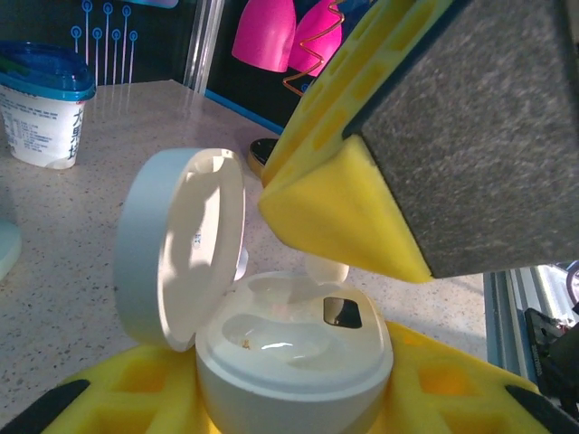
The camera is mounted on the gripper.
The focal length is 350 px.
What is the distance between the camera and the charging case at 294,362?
6.5cm
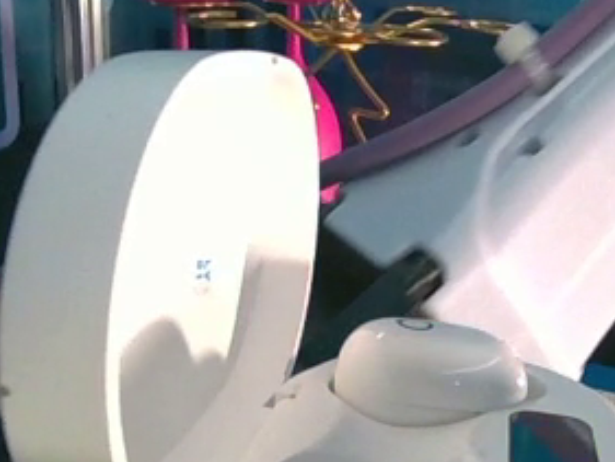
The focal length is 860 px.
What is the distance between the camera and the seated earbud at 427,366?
8.3cm
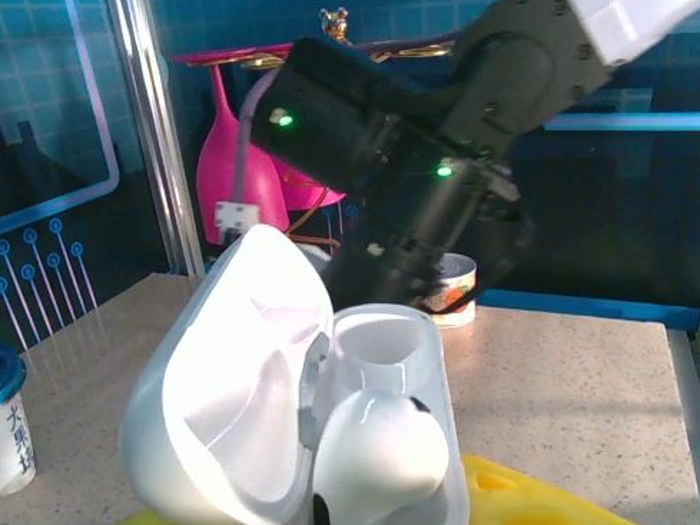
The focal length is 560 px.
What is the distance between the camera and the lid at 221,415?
6.1cm
